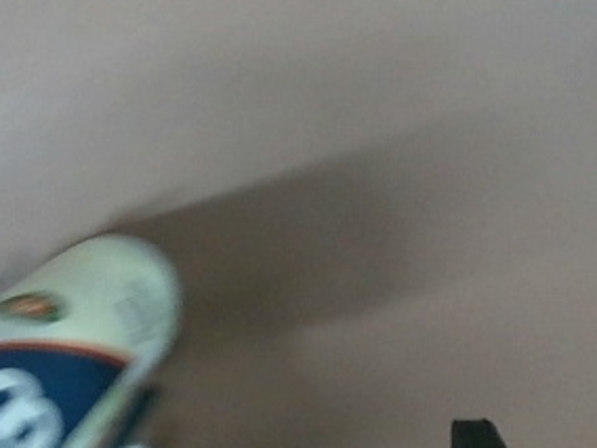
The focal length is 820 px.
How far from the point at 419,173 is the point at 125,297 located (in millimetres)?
153

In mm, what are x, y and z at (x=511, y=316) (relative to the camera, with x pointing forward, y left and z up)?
(415, -105, -45)

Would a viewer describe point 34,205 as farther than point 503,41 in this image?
Yes

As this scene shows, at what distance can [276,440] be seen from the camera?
0.456 m

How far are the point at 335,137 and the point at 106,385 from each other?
0.160 meters

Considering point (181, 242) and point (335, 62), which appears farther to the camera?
point (181, 242)

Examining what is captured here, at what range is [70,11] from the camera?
1.317ft

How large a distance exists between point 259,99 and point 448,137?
3.70 inches

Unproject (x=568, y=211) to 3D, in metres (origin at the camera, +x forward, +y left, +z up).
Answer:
(0.395, -0.129, 0.007)

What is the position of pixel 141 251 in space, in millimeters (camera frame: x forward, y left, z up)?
(430, 83, -14)

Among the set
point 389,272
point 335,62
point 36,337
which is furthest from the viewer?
point 389,272

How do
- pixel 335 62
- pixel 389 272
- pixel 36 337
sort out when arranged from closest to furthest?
pixel 36 337, pixel 335 62, pixel 389 272

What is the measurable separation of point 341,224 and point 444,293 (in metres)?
0.062

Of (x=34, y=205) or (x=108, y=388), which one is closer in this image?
(x=108, y=388)

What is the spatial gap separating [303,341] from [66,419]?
0.539 feet

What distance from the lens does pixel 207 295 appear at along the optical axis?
437 millimetres

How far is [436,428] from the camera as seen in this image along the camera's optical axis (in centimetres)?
44.0

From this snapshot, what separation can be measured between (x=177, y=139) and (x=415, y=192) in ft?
0.402

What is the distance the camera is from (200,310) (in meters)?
0.440

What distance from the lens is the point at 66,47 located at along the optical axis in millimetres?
407

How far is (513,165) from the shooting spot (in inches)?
15.45

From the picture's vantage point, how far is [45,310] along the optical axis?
33.2 centimetres

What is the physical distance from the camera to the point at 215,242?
427mm
